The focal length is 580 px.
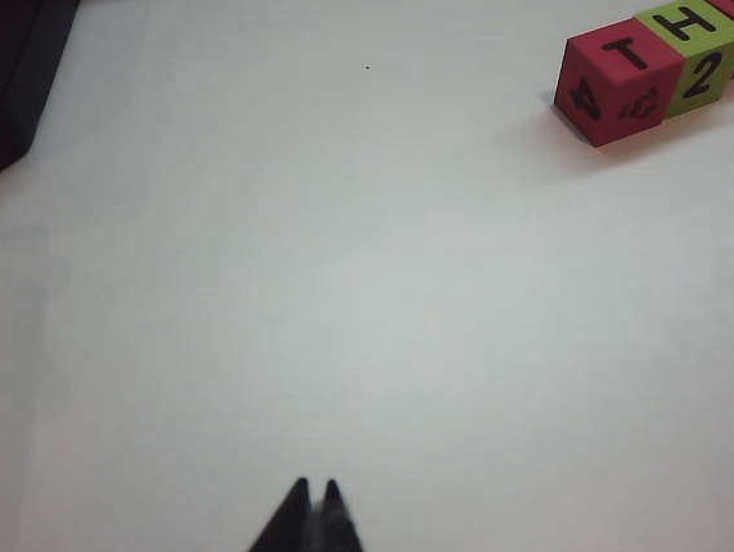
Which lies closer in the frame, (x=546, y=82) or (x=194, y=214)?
(x=194, y=214)

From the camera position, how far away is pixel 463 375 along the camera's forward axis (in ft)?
0.97

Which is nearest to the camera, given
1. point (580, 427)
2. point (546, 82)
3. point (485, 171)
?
point (580, 427)

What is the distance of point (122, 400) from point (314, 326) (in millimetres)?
105

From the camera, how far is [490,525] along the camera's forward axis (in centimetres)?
25.5

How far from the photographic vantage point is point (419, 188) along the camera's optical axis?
373mm

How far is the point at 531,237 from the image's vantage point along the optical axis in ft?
1.12

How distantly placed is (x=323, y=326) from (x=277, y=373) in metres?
0.04

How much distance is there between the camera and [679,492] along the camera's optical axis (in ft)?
0.84

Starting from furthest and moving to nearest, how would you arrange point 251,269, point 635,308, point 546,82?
point 546,82 > point 251,269 > point 635,308

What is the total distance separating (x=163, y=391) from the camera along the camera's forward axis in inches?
12.05

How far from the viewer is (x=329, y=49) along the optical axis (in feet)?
1.54

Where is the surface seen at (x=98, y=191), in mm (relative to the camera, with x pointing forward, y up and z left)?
(397, 57, 181)

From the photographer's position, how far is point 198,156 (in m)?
0.41

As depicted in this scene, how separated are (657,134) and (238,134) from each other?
0.29 meters

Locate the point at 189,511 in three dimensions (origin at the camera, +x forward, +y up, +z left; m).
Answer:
(0.270, -0.107, 0.081)

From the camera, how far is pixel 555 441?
0.27m

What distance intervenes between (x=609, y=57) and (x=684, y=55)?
43 mm

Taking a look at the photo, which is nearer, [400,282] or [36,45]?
[400,282]

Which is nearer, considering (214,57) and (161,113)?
(161,113)

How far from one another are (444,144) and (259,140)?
130 millimetres

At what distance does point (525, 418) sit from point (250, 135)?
0.27 metres

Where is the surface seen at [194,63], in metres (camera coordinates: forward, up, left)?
(0.475, 0.172, 0.140)
